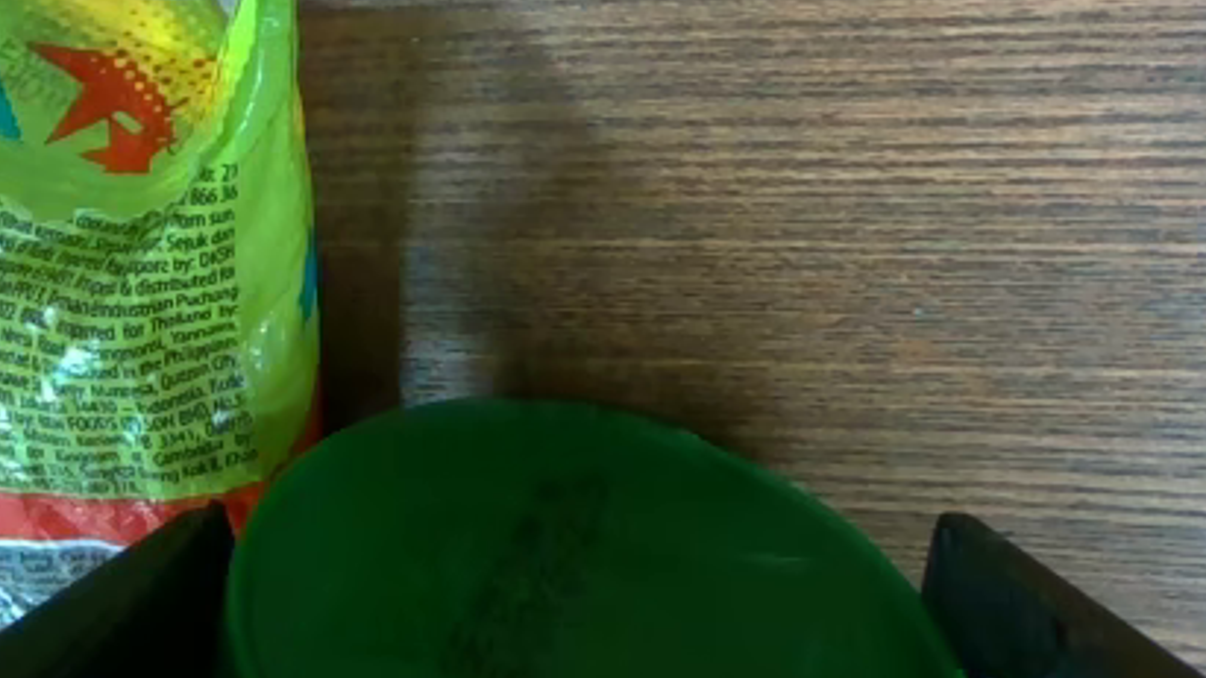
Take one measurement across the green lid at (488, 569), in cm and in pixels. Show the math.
Physical size ≈ 5.8 cm
Endpoints: (233, 569), (893, 569)
Apparent size = 893 − 233 = 660 px
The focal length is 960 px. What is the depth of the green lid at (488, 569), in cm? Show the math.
Depth = focal length × physical size / apparent size = 960 × 5.8 / 660 = 8.4 cm
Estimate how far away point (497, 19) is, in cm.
11.0
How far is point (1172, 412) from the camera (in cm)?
10.8
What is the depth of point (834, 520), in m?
0.093
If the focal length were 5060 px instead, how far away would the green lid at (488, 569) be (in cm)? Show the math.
Depth = focal length × physical size / apparent size = 5060 × 5.8 / 660 = 44.5 cm
